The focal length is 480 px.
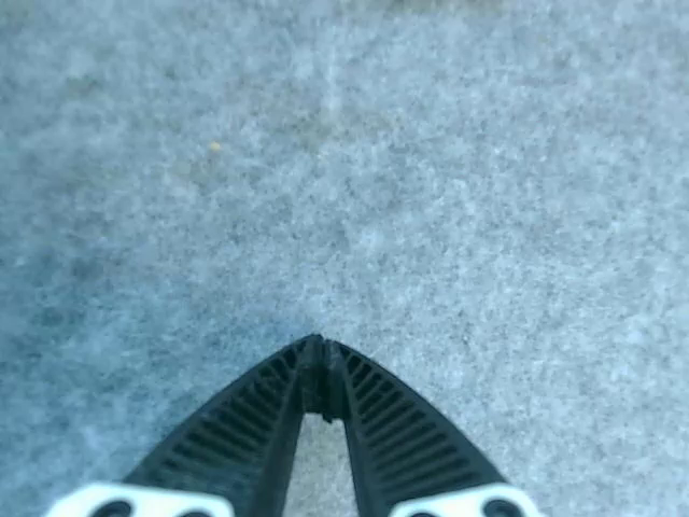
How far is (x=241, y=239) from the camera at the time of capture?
12.7 cm

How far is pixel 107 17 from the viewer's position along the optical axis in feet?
0.407

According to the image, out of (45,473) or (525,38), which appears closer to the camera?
(45,473)

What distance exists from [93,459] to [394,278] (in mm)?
87

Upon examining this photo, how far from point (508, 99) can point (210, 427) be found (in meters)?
0.113

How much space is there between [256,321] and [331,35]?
79mm

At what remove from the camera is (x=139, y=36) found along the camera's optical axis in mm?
125

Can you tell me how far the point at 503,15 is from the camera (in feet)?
0.453

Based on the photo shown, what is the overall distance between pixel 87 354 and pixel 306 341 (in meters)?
0.054

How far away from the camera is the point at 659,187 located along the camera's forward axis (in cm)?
14.2

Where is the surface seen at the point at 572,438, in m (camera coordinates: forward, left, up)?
(0.133, -0.059, -0.049)

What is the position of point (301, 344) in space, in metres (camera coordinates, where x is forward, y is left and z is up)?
(0.121, 0.014, -0.021)

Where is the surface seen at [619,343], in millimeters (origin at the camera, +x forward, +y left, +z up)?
(137, -74, -24)

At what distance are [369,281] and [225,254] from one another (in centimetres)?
3.9

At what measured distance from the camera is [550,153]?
0.138 meters

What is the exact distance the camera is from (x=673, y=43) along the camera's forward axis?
14.5cm

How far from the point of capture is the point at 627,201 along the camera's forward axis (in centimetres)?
14.0

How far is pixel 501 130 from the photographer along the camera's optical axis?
13.6 centimetres

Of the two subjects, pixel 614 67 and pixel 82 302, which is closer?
pixel 82 302
